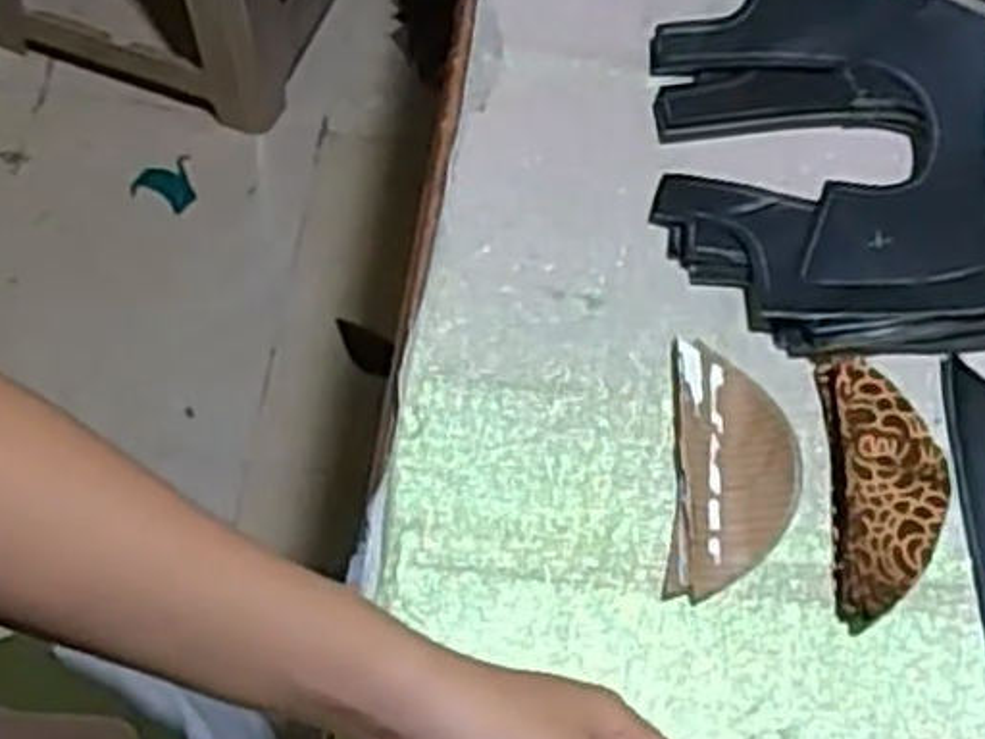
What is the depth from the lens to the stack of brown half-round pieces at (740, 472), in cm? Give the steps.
Opposite edges: (703, 342), (693, 603)
Real span across the view ≈ 11.6 cm
Span in the image = √((703 − 693)² + (603 − 342)²) = 261 px
Focal length ≈ 1330 px
Distance = focal length × real span ÷ span in the image = 1330 × 11.6 ÷ 261 = 59.1 cm
